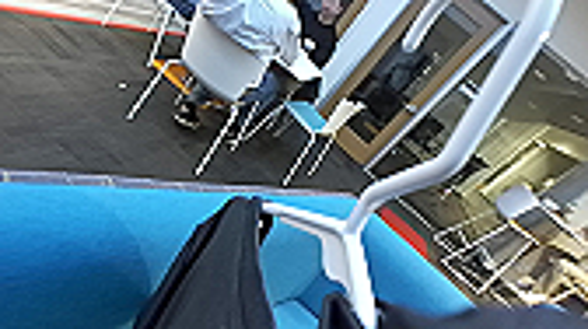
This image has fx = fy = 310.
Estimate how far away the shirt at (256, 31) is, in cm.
143.7
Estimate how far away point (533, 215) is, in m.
2.886
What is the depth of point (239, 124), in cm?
223.9
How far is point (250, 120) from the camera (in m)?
2.228
